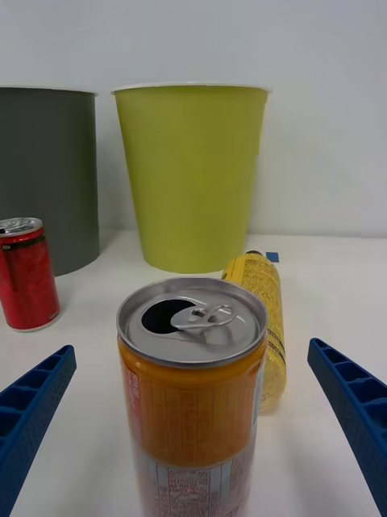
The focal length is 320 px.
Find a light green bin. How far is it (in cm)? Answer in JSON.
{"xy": [191, 174], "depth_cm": 37.1}
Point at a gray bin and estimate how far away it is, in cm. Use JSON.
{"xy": [48, 174], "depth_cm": 37.0}
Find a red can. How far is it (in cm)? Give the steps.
Location: (27, 273)
Edge pixels: (13, 218), (34, 329)
Span in the image = √((34 − 13)² + (329 − 218)²) = 113 px
Actual span ≈ 11.1 cm
Depth = focal length × actual span ÷ span in the image = 320 × 11.1 ÷ 113 = 31.4 cm
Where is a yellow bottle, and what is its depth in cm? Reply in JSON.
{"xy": [272, 303], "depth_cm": 25.9}
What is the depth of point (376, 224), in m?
0.55
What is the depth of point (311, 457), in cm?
19.9
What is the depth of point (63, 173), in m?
0.38
